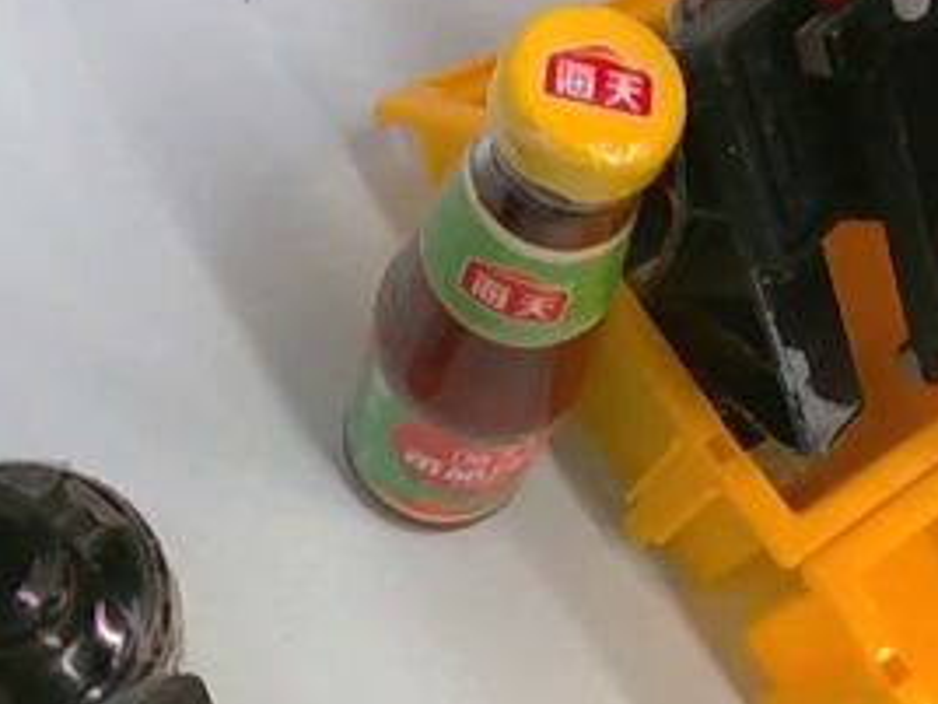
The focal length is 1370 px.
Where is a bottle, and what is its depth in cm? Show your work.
Location: (495, 292)
Edges: (422, 229), (607, 303)
Apparent size = √((607 - 422)² + (303 - 229)²) = 199 px
True size ≈ 4.0 cm
Depth = focal length · true size / apparent size = 1370 · 4.0 / 199 = 27.5 cm
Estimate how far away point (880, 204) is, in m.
0.289
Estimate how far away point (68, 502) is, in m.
0.267
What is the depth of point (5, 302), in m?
0.381
